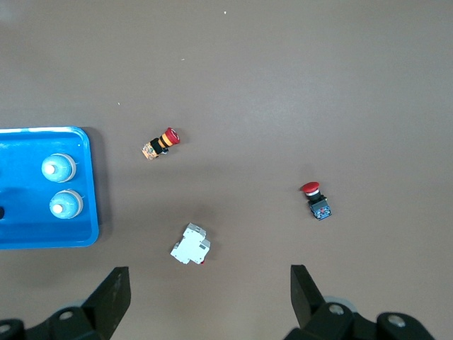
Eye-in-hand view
> If a gripper meant to grasp the rightmost of the white breaker or the red-capped button @ (310, 187) in the image slipped onto the other one, which did it end up grasping? Return JSON.
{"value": "the white breaker"}
> Interpolating halfway from the red-capped button @ (310, 187) toward the white breaker, is the new point to the right or left of where you started? Return JSON.
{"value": "left"}
> If y coordinates were measured upward from the bottom edge of the photo, which of the white breaker or the red-capped button @ (310, 187) would have the larger y? Return JSON.
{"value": "the red-capped button"}
